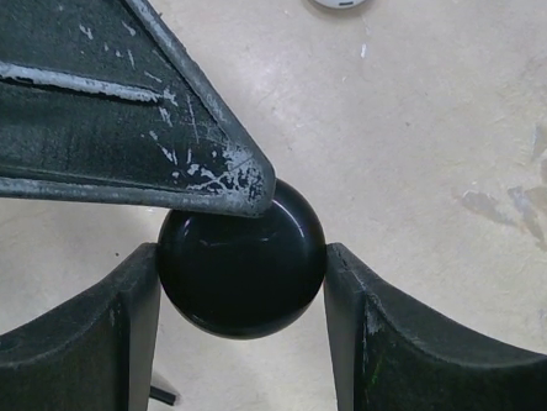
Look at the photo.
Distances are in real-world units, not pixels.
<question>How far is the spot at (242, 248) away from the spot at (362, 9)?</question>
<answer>231 millimetres.</answer>
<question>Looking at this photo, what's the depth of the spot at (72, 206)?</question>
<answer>271 millimetres.</answer>
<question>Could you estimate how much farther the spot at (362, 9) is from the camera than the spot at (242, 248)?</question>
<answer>175 millimetres.</answer>
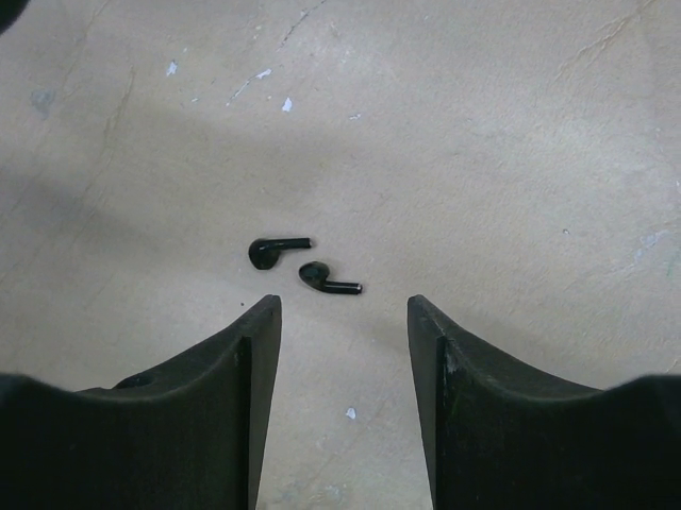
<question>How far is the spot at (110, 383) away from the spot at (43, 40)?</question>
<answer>206 millimetres.</answer>
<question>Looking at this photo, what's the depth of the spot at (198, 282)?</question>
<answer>230 millimetres.</answer>
